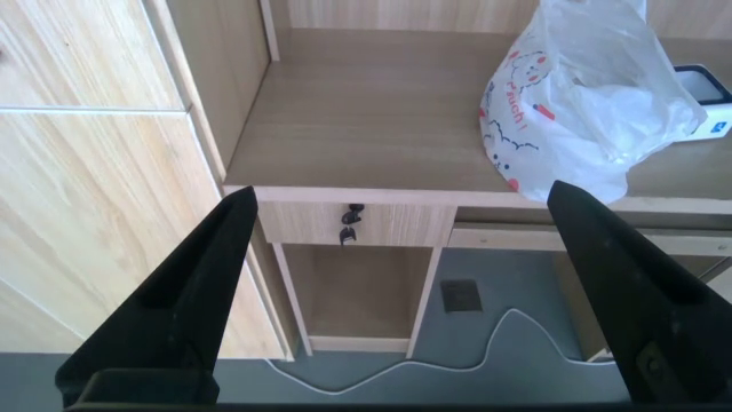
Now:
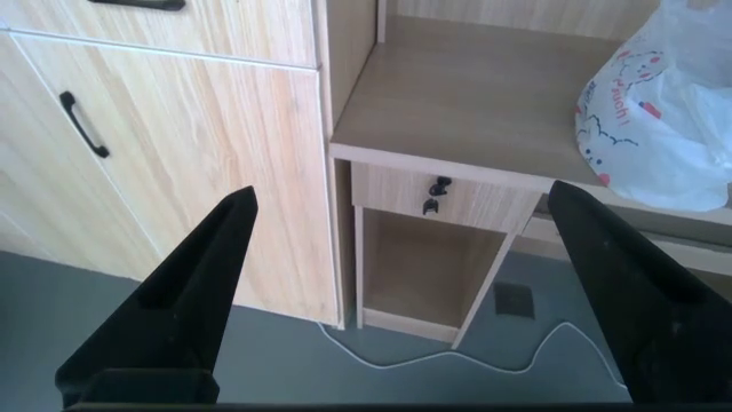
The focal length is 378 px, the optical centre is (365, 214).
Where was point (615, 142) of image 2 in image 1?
[518, 147]
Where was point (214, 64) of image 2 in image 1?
[61, 117]
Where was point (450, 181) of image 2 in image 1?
[362, 207]
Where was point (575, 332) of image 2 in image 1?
[522, 317]
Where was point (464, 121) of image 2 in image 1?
[370, 139]
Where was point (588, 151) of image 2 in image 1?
[495, 156]
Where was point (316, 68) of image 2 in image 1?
[185, 109]
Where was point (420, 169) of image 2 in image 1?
[328, 200]
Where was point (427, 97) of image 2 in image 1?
[328, 117]
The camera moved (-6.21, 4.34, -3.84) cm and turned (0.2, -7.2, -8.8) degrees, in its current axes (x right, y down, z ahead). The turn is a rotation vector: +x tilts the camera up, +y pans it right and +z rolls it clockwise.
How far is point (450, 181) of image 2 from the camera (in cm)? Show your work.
In image 1: (362, 207)
Lens distortion: small
Without the rotation = (362, 207) rotated by (-0.2, 7.2, 8.8) degrees = (411, 212)
Parallax in x = 411 - 450 = -39 px
Pixels from centre = 411 - 365 = 46 px
Depth = (focal length · move right - pixels from centre · move ahead) / parallax = (378 · (-6.21) - 46 · (-3.84)) / (-39) = (-2347.38 - (-176.64)) / (-39) = -2170.74 / (-39) = 55.7 cm
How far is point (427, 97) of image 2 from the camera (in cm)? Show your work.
In image 1: (328, 117)
Lens distortion: small
Without the rotation = (328, 117) rotated by (-0.2, 7.2, 8.8) degrees = (391, 118)
Parallax in x = 391 - 427 = -36 px
Pixels from centre = 391 - 365 = 26 px
Depth = (focal length · move right - pixels from centre · move ahead) / parallax = (378 · (-6.21) - 26 · (-3.84)) / (-36) = (-2347.38 - (-99.84)) / (-36) = -2247.54 / (-36) = 62.4 cm
